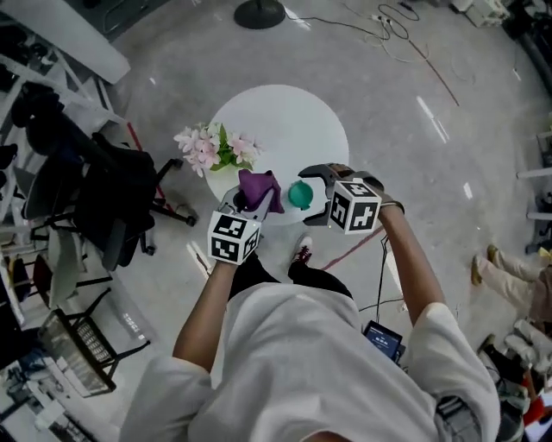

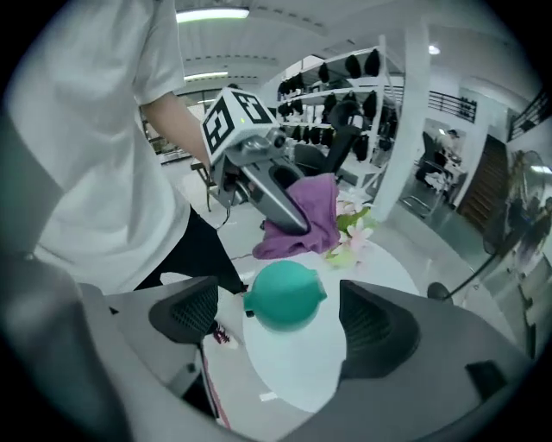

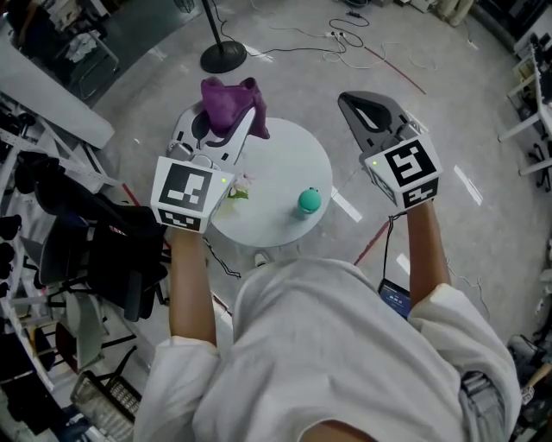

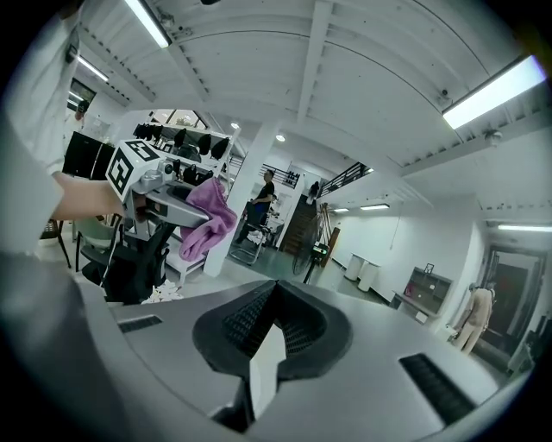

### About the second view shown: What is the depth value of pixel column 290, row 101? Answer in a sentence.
I'd say 192.3 centimeters.

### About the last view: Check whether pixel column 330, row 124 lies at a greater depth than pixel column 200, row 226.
Yep.

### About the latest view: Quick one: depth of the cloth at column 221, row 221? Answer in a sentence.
It's 19.1 centimeters away.

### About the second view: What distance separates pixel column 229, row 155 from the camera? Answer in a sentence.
Pixel column 229, row 155 sits about 12.9 centimeters away.

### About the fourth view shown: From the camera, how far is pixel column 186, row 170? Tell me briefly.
Close to 132.4 centimeters.

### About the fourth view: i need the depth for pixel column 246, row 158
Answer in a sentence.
That's 189.5 centimeters.

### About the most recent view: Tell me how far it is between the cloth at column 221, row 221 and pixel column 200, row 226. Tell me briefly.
Roughly 3.2 centimeters in a straight line.

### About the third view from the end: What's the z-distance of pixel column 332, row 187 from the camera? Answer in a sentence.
The camera is 14.3 centimeters from pixel column 332, row 187.

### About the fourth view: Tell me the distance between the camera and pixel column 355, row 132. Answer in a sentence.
It's 170.4 centimeters away.

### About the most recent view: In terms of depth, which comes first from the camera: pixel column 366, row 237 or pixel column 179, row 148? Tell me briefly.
Closer: pixel column 179, row 148

